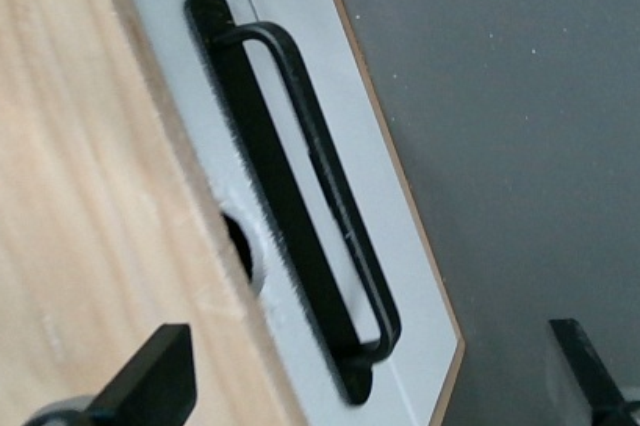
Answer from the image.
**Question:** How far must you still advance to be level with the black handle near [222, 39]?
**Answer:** ~0.103m

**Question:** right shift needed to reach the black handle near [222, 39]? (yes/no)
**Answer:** no

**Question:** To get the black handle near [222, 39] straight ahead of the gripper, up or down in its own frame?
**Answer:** up

